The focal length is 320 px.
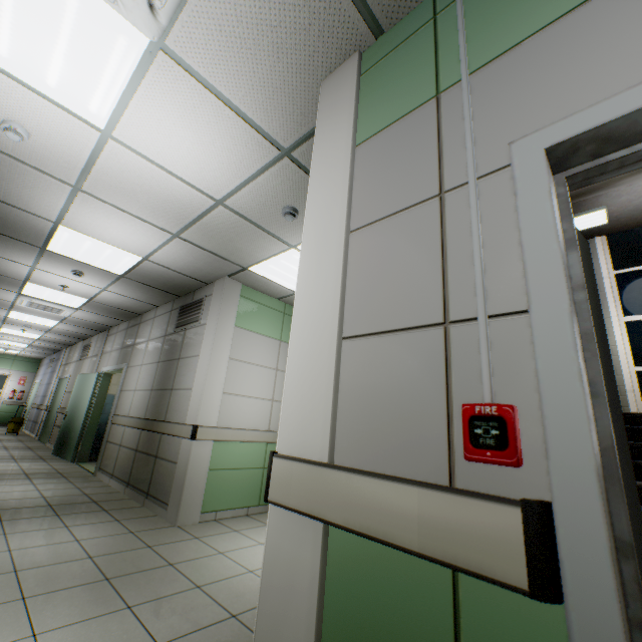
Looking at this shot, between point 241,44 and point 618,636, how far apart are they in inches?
106

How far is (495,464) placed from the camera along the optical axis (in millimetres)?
821

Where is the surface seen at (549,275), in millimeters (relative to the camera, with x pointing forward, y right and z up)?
(839, 596, 119)

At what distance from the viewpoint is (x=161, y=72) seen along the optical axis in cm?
203

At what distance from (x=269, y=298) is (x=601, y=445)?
4.96 meters

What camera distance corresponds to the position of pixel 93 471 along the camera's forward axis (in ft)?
20.9

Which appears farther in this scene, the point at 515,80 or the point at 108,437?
the point at 108,437

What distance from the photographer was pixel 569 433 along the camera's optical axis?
28.4 inches

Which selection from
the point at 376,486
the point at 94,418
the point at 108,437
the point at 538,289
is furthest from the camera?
the point at 94,418

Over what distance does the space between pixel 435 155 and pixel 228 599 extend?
10.3 ft

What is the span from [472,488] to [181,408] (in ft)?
15.0

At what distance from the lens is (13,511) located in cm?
382

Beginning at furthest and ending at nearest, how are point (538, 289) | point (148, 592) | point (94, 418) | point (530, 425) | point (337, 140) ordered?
point (94, 418), point (148, 592), point (337, 140), point (538, 289), point (530, 425)

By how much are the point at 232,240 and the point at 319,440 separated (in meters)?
3.19

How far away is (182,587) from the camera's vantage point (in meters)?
2.48

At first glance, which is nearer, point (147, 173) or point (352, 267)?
point (352, 267)

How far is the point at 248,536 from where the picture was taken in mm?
3711

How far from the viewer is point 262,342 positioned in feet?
17.0

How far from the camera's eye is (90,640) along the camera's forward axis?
1829 mm

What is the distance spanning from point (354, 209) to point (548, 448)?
116 centimetres

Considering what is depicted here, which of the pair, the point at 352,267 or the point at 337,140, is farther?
the point at 337,140

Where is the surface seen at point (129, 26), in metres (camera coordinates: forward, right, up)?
(1.80, -1.07, 1.65)

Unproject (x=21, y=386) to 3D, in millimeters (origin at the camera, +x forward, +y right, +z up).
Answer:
(15750, -14692, -3224)
